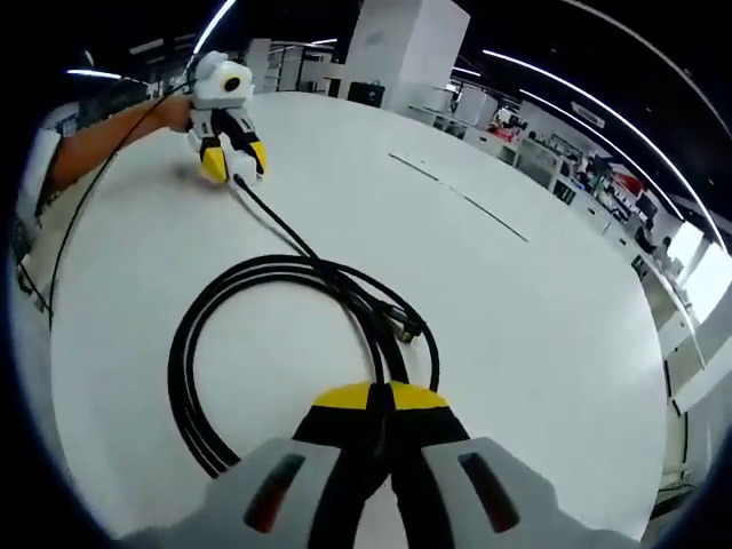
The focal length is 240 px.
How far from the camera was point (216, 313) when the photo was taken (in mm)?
132

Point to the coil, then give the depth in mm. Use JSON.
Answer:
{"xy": [217, 378], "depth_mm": 105}

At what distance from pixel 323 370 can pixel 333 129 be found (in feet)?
1.89

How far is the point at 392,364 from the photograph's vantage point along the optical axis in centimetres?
14.0

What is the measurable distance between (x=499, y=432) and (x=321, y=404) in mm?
115

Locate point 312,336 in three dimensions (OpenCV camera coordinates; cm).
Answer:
(-4.1, 3.5, 14.1)

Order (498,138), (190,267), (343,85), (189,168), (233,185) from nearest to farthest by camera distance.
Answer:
(190,267) → (233,185) → (189,168) → (498,138) → (343,85)

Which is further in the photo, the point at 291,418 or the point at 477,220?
the point at 477,220

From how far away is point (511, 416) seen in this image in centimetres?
12.6

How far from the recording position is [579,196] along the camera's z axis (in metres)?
1.43

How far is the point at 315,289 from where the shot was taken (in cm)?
16.6

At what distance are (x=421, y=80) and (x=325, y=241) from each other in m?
3.26

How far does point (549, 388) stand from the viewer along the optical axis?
0.14 meters

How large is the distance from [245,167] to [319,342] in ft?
0.71

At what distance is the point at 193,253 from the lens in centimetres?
16.0

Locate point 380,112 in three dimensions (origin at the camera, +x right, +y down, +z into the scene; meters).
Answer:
(0.005, -0.799, 0.960)

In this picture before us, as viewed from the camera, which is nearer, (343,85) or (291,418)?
(291,418)

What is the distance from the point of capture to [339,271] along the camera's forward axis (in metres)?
0.17
